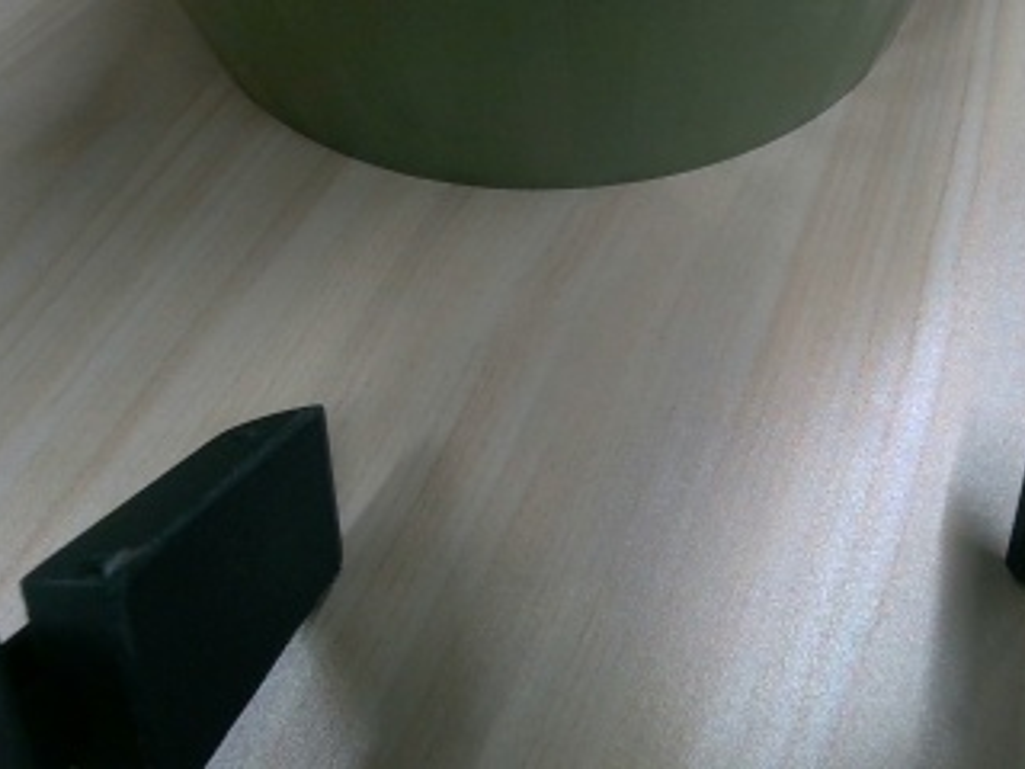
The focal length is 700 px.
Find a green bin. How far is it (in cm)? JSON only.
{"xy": [542, 81], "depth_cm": 9.5}
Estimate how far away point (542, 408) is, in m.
0.107
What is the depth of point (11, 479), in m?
0.102
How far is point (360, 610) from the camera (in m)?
0.094
